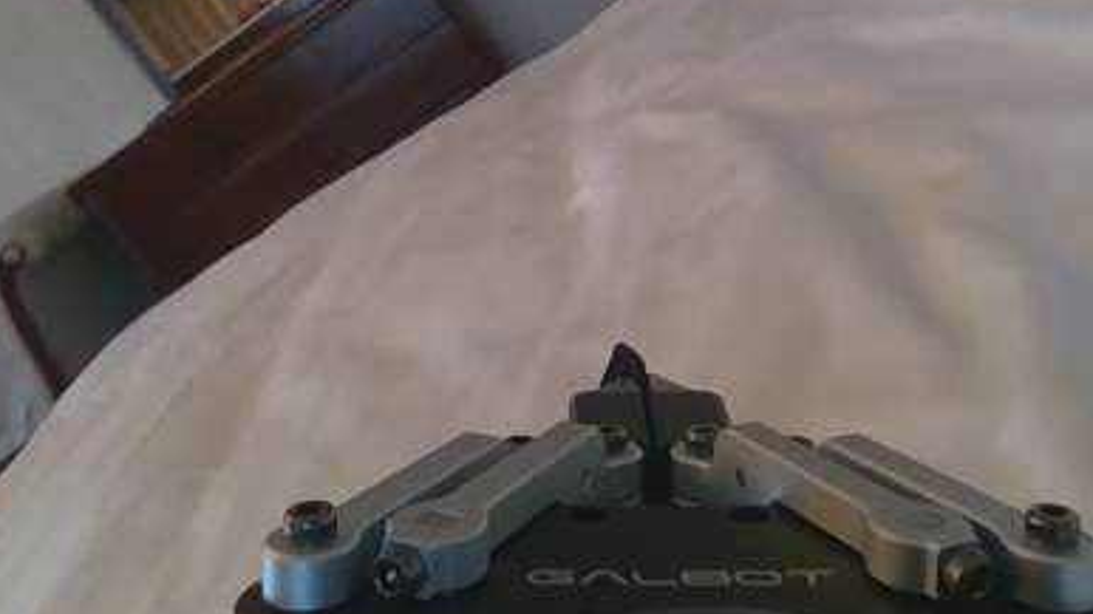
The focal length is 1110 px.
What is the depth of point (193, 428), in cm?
76.8
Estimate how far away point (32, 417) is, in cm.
273.5
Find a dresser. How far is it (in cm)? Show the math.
Position in the image: (383, 55)
Edge pixels: (108, 230), (457, 3)
Size in pixels = √((457 − 108)² + (230 − 3)²) = 416 px
True size ≈ 106.8 cm
Depth = focal length × true size / size in pixels = 1110 × 106.8 / 416 = 285.0 cm
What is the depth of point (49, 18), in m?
3.112
